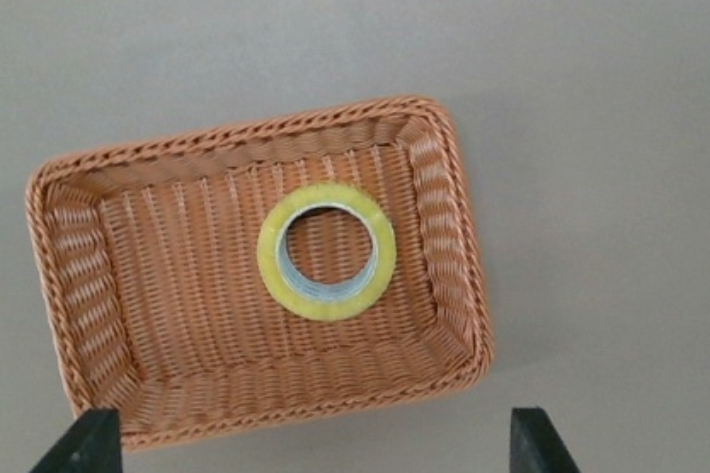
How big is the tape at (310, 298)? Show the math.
Physical span ≈ 11.1 cm
Edges: (326, 182), (326, 320)
Apparent span = 320 − 182 = 138 px
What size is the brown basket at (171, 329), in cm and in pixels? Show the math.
Physical span ≈ 34.0 cm
Edges: (48, 312), (474, 234)
Apparent span = √((474 − 48)² + (312 − 234)²) = 433 px
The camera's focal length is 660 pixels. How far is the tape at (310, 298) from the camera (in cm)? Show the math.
Distance from the camera = focal length × physical span / apparent span = 660 × 11.1 / 138 = 53.1 cm
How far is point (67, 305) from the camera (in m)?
0.522
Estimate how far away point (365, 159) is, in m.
0.578
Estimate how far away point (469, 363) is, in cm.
53.2
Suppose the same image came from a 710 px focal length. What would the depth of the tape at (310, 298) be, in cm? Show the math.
Distance from the camera = focal length × physical span / apparent span = 710 × 11.1 / 138 = 57.1 cm
